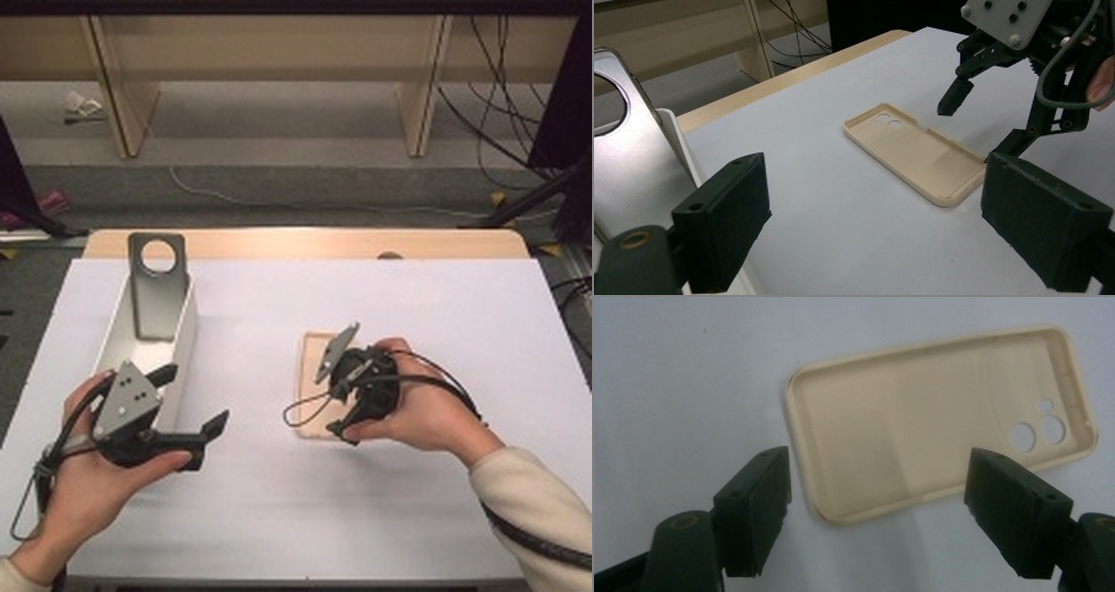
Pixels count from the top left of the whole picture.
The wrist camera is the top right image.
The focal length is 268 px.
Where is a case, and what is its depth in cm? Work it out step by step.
Pixel: (914, 150)
Opposite edges: (851, 119), (974, 190)
Size in the image = sqrt((974 - 851)^2 + (190 - 119)^2) = 142 px
Physical size: about 17.5 cm
Distance from the camera = focal length * physical size / size in the image = 268 * 17.5 / 142 = 33.0 cm
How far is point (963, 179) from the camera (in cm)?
27.6
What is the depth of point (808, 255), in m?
0.22
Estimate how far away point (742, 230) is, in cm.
7.8
